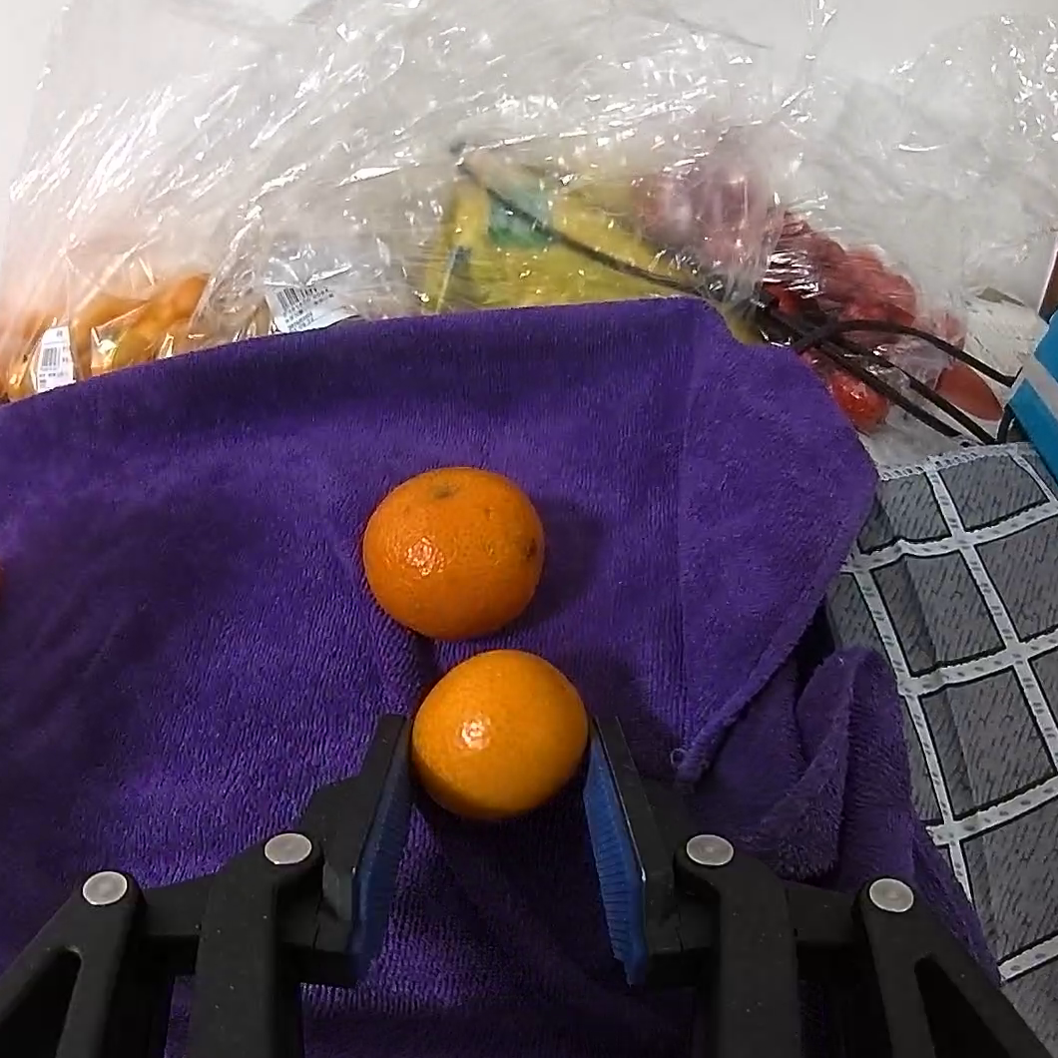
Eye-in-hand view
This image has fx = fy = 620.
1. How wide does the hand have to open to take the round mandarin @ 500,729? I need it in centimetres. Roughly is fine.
Close to 3 centimeters.
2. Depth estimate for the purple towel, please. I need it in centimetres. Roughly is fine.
It's about 15 centimeters away.
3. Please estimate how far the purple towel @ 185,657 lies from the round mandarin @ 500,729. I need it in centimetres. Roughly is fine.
Just about 10 centimeters.
